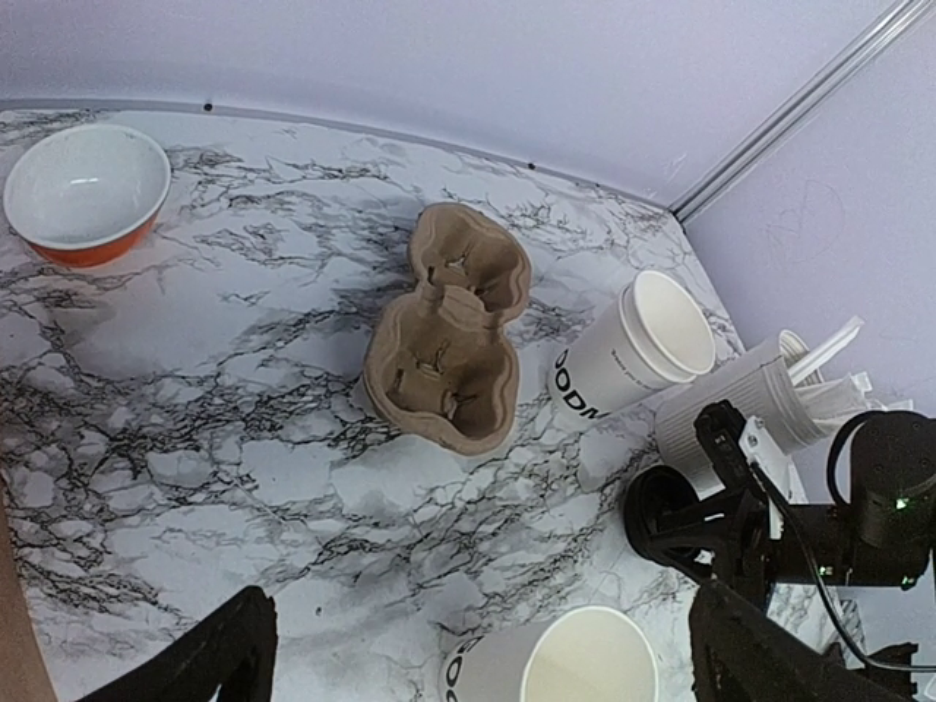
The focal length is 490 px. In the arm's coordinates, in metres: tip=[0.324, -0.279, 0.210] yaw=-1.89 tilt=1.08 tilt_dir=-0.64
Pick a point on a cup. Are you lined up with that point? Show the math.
Cup: pixel (590, 654)
Spot straight below the gripper: (303, 622)
Offset right in the image ≈ 0.142 m
Offset up in the image ≈ -0.016 m
Image right, in the arm's axes = (cos(yaw), sin(yaw)) = (cos(-1.89), sin(-1.89)) = (-0.314, -0.949)
Image up, in the arm's axes = (-sin(yaw), cos(yaw)) = (0.949, -0.314)
Move = offset right × image right + offset up × image up = 0.142 × (-0.314, -0.949) + (-0.016) × (0.949, -0.314) = (-0.060, -0.130) m
Goal = tip + move = (0.324, -0.279) + (-0.060, -0.130) = (0.264, -0.409) m
Length of the move = √((-0.060)² + (-0.130)²) = 0.143 m
Lined up (within 0.02 m)? 0.143 ≥ 0.02, so no
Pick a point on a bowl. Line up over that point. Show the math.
Bowl: pixel (85, 193)
Spot straight below the gripper: (303, 622)
Offset right in the image ≈ -0.217 m
Offset up in the image ≈ 0.237 m
Image right, in the arm's axes = (cos(yaw), sin(yaw)) = (cos(-1.89), sin(-1.89)) = (-0.314, -0.949)
Image up, in the arm's axes = (-sin(yaw), cos(yaw)) = (0.949, -0.314)
Move = offset right × image right + offset up × image up = -0.217 × (-0.314, -0.949) + 0.237 × (0.949, -0.314) = (0.293, 0.132) m
Goal = tip + move = (0.324, -0.279) + (0.293, 0.132) = (0.617, -0.147) m
Length of the move = √(0.293² + 0.132²) = 0.321 m
Lined up to begin with (within 0.02 m)? 0.321 ≥ 0.02, so no
